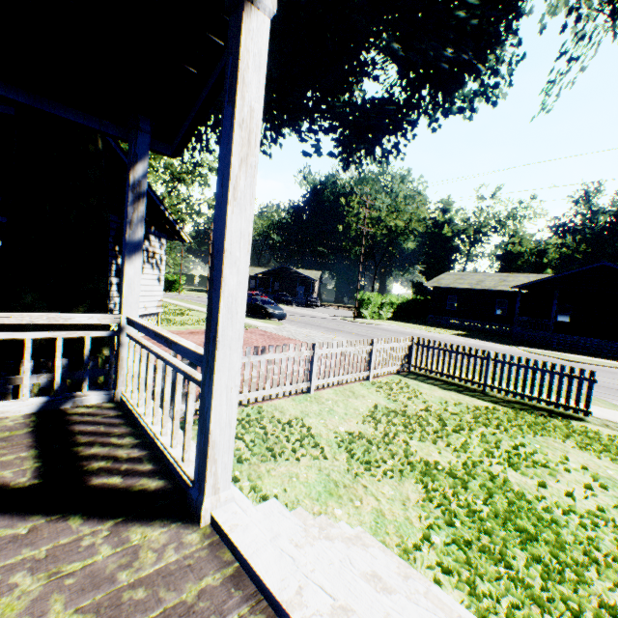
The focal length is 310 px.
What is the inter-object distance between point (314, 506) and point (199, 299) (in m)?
38.1

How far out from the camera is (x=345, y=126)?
655cm

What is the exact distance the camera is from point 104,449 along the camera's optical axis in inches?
110

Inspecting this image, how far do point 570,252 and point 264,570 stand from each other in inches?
2933

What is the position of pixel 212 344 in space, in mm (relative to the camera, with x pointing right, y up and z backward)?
(-632, -232, -2033)

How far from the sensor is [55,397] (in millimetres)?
3510

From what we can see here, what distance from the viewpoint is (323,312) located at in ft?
127

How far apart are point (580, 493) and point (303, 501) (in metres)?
4.17

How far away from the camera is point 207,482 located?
2051mm

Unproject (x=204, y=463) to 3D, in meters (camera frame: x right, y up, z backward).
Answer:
(-0.70, -1.03, -2.08)

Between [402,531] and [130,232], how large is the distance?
186 inches

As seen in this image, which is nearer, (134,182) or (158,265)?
(134,182)

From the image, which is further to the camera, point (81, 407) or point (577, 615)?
point (81, 407)

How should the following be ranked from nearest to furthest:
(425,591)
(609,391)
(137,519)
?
1. (137,519)
2. (425,591)
3. (609,391)

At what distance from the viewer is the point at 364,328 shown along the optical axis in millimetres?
24062

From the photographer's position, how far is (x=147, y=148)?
3795 millimetres

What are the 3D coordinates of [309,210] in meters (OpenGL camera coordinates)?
(0.11, 21.79, -68.69)

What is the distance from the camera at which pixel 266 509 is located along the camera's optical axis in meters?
2.27

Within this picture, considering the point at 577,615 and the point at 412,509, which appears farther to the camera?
the point at 412,509

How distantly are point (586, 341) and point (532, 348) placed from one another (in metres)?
5.54

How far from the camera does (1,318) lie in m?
3.13

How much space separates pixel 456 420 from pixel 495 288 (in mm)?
29235

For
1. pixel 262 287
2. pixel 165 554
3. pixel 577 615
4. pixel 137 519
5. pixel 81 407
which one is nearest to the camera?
pixel 165 554
